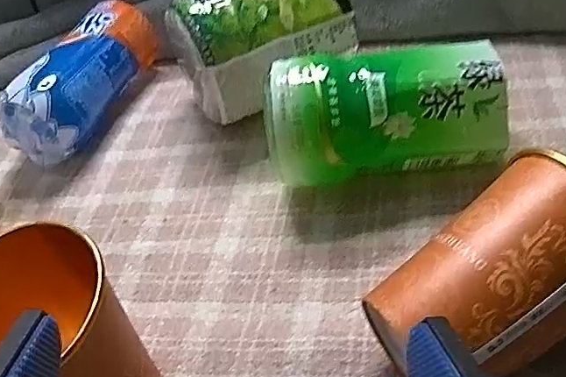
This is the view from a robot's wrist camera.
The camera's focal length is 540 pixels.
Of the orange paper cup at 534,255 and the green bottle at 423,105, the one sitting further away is the green bottle.
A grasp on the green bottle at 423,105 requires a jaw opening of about 6.0 cm.
